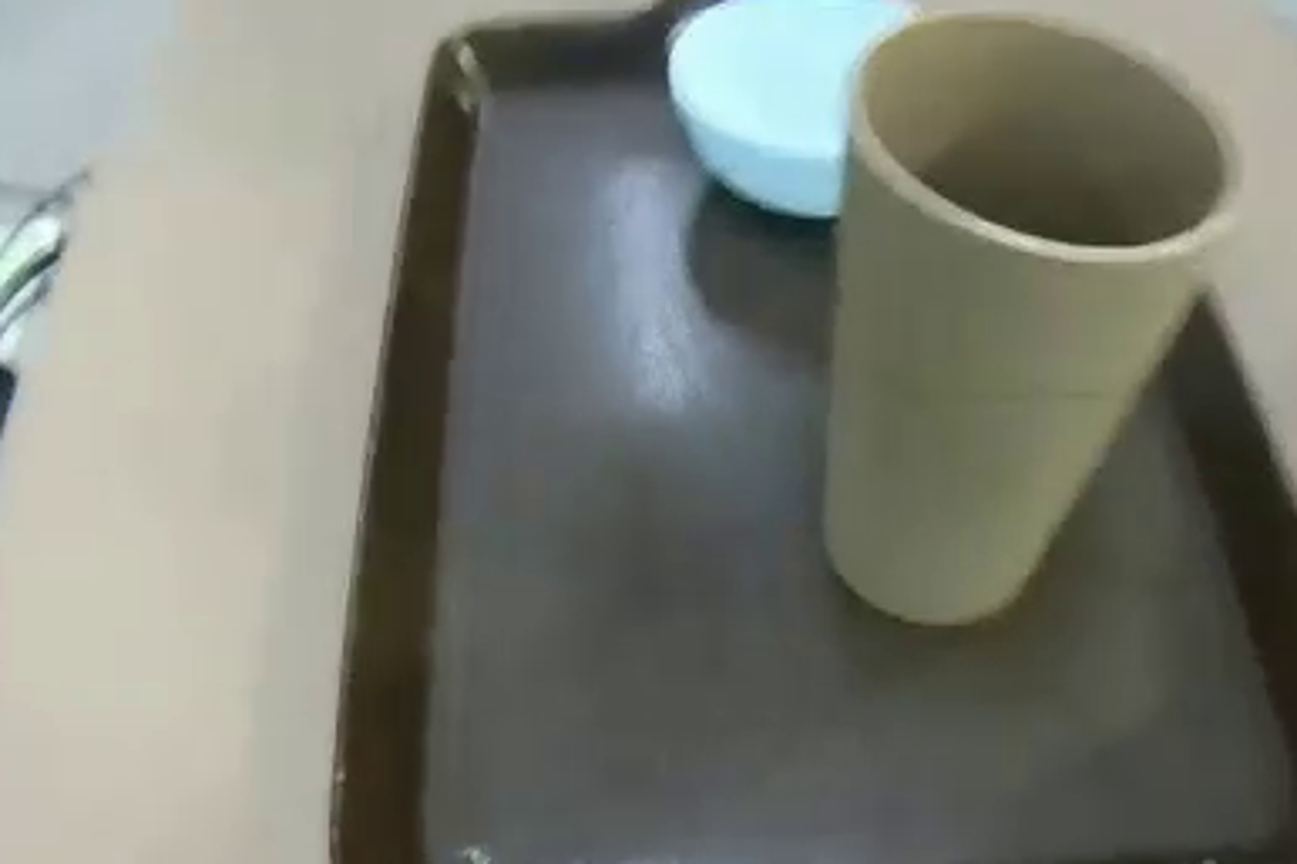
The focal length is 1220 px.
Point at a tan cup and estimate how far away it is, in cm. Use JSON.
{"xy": [1016, 317], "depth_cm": 23.6}
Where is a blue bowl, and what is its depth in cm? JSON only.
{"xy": [784, 89], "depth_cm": 43.7}
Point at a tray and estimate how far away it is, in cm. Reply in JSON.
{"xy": [613, 586], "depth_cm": 35.6}
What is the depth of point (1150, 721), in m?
0.344
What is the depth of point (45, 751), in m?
0.312
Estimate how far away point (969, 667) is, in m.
0.350
